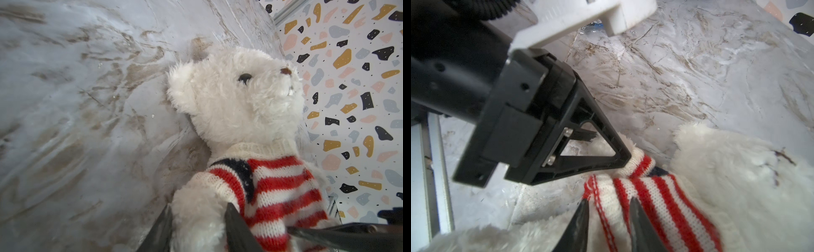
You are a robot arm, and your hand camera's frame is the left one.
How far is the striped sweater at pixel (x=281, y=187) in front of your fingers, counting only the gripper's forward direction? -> about 18 mm
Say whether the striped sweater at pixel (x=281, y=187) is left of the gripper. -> no
